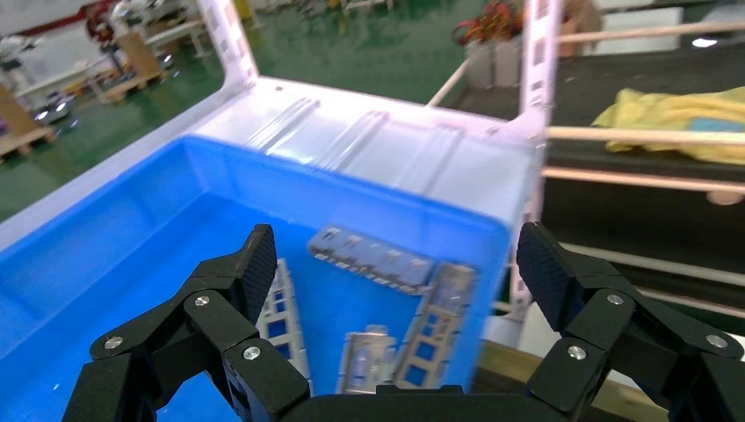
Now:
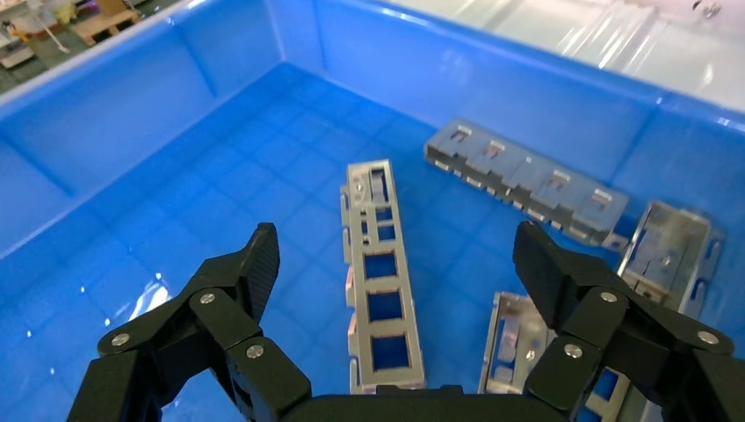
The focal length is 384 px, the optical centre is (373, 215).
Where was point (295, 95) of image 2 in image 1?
[217, 216]
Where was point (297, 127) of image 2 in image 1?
[219, 240]
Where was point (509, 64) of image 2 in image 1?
[349, 190]
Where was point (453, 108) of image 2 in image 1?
[325, 217]
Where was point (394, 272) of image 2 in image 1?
[285, 332]
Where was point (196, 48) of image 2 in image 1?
[139, 194]
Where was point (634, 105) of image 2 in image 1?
[416, 209]
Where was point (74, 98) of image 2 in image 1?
[48, 243]
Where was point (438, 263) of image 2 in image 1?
[320, 322]
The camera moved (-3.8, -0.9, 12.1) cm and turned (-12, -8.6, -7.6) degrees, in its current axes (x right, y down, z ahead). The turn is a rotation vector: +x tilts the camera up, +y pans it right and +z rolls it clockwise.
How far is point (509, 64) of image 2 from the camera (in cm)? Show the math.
Match in image 1: (349, 190)
Lens distortion: small
With the camera's turn undone = (349, 190) rotated by (12, 8.6, 7.6) degrees = (416, 108)
Disparity in x = 416 - 509 = -93 px
Pixels from centre = 416 - 373 = 43 px
Depth = (focal length * move right - pixels from centre * move ahead) / disparity = (384 * (-3.8) - 43 * 12.1) / (-93) = (-1459.2 - 520.3) / (-93) = -1979.5 / (-93) = 21.3 cm
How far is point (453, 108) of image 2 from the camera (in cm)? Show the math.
Match in image 1: (325, 217)
Lens distortion: small
With the camera's turn undone = (325, 217) rotated by (12, 8.6, 7.6) degrees = (388, 133)
Disparity in x = 388 - 453 = -65 px
Pixels from centre = 388 - 373 = 15 px
Depth = (focal length * move right - pixels from centre * move ahead) / disparity = (384 * (-3.8) - 15 * 12.1) / (-65) = (-1459.2 - 181.5) / (-65) = -1640.7 / (-65) = 25.2 cm
